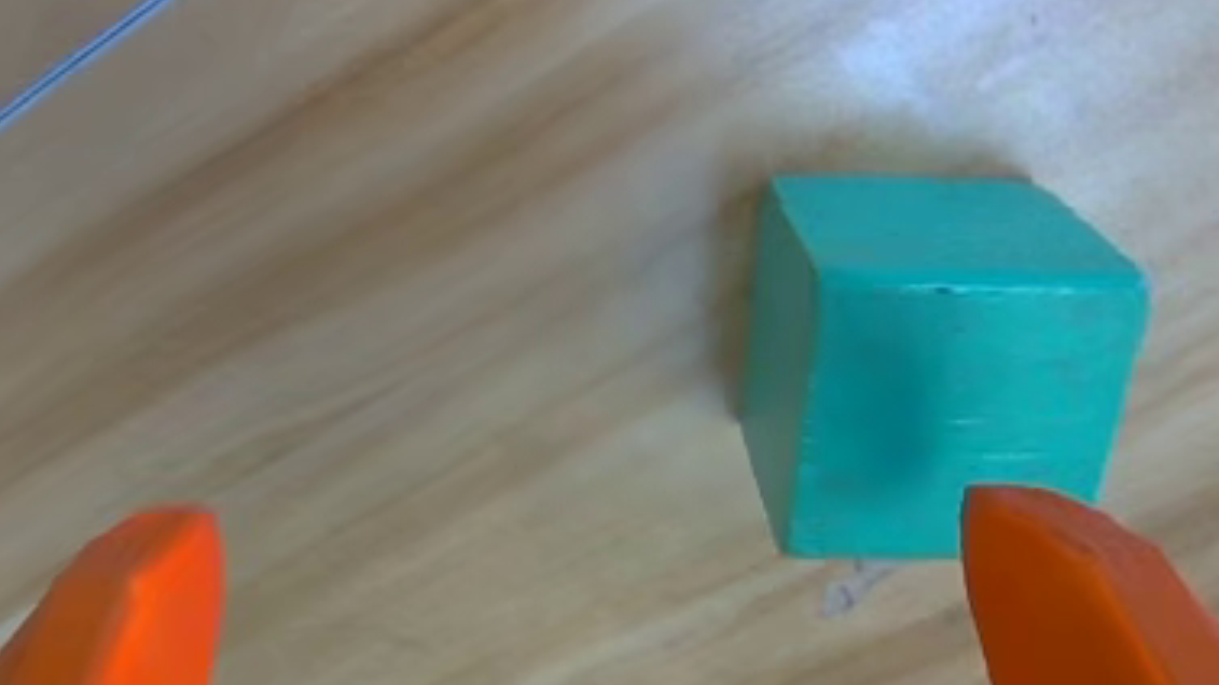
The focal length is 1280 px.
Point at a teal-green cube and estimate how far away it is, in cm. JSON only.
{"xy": [945, 334], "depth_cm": 15.3}
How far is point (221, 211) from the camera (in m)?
0.189
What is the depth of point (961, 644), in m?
0.225
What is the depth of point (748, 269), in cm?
19.2
